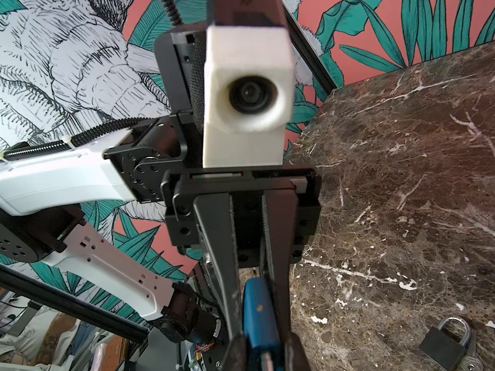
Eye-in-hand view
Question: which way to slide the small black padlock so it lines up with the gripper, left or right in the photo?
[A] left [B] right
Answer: [A]

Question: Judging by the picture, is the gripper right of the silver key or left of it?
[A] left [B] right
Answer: [A]

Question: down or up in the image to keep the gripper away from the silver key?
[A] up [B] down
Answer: [A]

